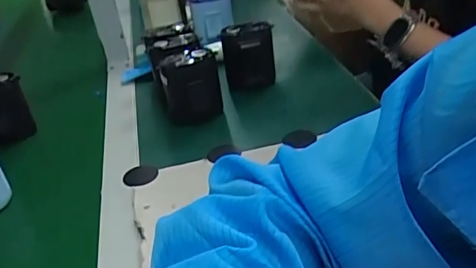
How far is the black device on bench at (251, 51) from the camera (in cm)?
64.4
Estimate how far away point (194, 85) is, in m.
0.559
